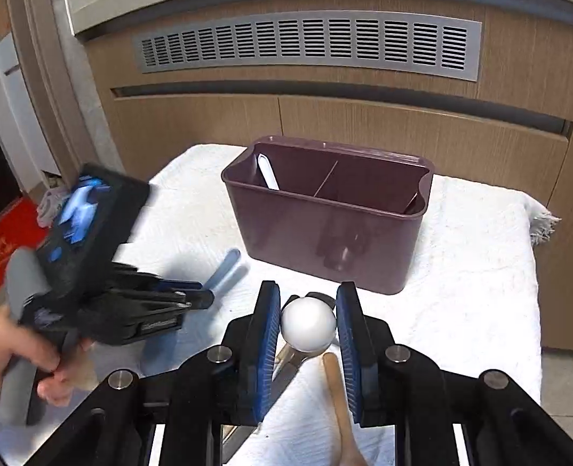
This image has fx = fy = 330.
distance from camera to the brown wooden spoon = 20.4 cm
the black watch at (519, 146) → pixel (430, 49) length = No black watch visible
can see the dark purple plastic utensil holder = 1
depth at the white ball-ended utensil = 12.1 cm
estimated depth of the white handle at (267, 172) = 35.1 cm
